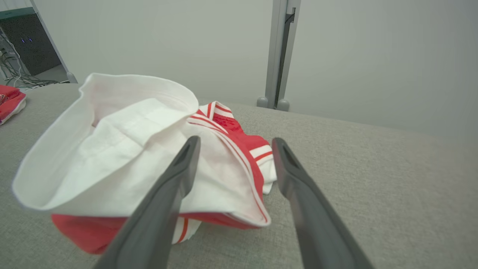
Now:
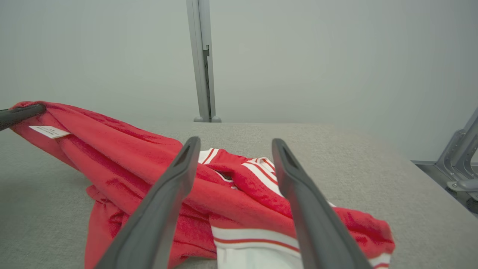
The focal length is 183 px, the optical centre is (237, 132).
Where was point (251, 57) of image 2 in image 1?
[351, 29]
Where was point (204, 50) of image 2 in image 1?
[287, 15]
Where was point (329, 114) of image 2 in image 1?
[439, 120]
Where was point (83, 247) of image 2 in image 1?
out of view
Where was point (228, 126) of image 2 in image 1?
[320, 125]
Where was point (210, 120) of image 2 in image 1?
[275, 103]
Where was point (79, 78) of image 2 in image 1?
[145, 40]
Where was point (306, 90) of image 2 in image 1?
[416, 84]
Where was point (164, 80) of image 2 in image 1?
[232, 50]
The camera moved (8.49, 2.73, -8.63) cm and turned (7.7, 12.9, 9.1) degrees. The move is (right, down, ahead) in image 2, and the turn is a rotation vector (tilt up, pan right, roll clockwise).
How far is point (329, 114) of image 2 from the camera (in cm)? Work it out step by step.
In image 1: (439, 120)
Lens distortion: too large to triangulate
Depth ~ 68.0 cm
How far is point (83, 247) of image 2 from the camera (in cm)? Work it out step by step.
In image 1: out of view, so can't triangulate
Depth ~ 17.3 cm
